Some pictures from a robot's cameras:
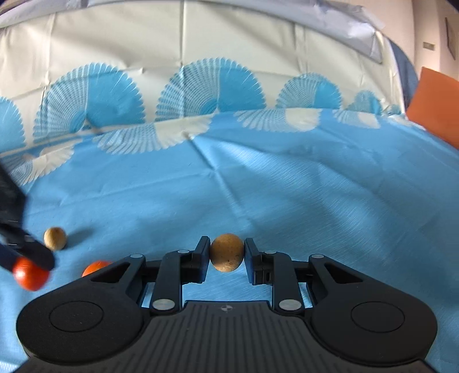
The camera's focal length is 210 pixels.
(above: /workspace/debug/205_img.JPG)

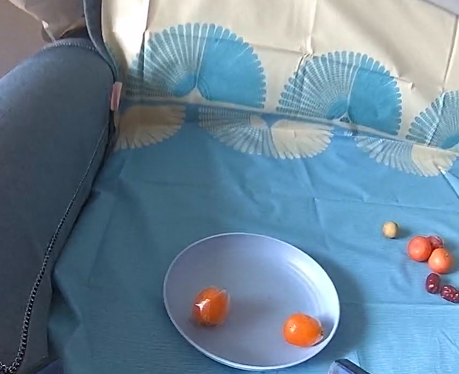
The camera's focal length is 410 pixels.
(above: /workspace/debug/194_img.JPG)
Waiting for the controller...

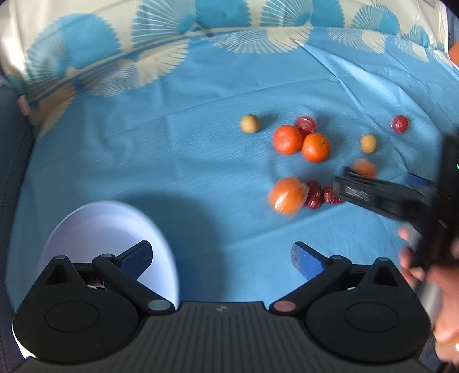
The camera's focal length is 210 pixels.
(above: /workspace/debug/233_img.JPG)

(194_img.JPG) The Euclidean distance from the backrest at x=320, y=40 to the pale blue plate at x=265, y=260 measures 47.3 cm.
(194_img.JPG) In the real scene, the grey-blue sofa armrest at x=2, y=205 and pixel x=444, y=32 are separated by 85.4 cm, point to point.
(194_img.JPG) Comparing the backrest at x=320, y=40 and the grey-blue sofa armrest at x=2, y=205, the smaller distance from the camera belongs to the grey-blue sofa armrest.
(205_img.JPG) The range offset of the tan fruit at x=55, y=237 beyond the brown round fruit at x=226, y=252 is 3.8 cm.
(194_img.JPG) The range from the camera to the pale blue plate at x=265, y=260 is 49.8 cm.
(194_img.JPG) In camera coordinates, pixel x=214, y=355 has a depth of 37.0 cm.
